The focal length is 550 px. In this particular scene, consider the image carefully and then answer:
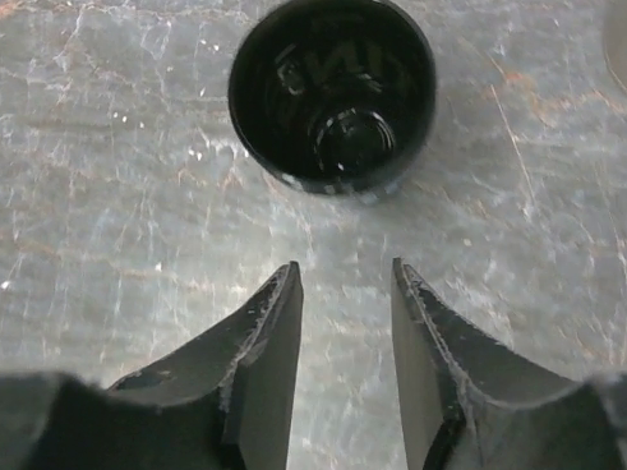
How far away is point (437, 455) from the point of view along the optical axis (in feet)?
0.23

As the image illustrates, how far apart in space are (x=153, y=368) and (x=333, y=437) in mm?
254

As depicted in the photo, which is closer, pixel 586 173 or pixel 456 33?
pixel 586 173

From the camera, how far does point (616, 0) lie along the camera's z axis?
31.0 cm

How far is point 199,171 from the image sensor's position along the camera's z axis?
0.36 metres

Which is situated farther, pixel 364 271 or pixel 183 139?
pixel 183 139

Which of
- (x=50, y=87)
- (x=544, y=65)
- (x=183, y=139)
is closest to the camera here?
(x=544, y=65)

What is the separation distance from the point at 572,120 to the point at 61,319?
338mm

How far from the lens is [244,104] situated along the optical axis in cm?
24.3

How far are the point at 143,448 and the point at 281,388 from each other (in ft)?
0.18

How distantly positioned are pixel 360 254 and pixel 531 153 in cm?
11.8

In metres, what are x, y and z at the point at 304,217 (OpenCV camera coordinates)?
(-0.005, -0.011, 0.339)

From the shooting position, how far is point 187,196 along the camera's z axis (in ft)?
1.17

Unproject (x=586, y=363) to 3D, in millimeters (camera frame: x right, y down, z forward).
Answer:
(150, 70, 295)

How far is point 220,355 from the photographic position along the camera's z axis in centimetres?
8.7

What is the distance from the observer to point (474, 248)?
316 millimetres

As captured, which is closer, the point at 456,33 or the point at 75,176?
the point at 456,33

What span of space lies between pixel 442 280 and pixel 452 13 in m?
0.17

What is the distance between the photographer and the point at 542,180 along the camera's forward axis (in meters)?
0.31

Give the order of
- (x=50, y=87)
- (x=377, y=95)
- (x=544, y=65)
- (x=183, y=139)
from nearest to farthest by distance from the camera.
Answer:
(x=377, y=95), (x=544, y=65), (x=183, y=139), (x=50, y=87)

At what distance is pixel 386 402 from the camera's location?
314 millimetres

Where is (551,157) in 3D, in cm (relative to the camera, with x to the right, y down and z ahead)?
(14.0, -4.6, 31.4)

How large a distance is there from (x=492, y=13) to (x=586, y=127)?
93 millimetres
